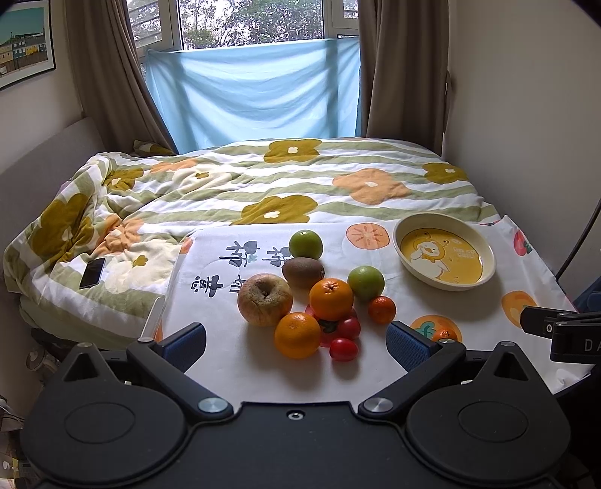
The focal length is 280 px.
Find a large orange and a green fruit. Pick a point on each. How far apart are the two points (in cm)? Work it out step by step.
Large orange: pixel (330, 296), depth ≈ 36.1 cm
Green fruit: pixel (366, 281), depth ≈ 38.0 cm
Offset in the image plane ≈ 5.5 cm
Depth offset = 38.0 − 36.1 = 1.9 cm
Distance = √(offset in the image plane² + depth offset²) = √(5.5² + 1.9²) = 5.8 cm
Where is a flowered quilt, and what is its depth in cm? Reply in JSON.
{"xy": [126, 209], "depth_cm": 100.6}
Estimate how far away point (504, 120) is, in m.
0.854
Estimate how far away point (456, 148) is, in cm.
130.9
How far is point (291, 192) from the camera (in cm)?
100.8
